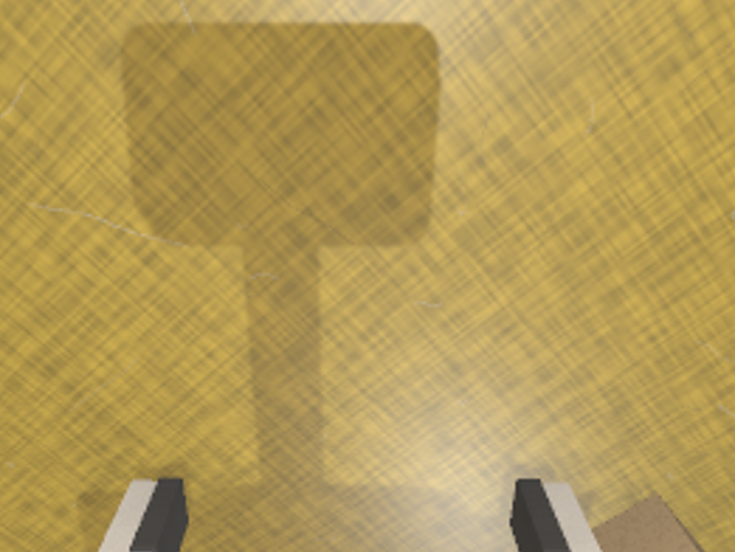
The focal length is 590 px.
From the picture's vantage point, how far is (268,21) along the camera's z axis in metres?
0.12

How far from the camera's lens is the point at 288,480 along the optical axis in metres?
0.16

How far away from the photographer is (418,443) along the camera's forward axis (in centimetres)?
16.1

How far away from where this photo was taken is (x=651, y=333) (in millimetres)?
151

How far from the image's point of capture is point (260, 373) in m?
0.15

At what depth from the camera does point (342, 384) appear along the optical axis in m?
0.15

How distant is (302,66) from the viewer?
126 millimetres

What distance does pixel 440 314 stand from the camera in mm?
147
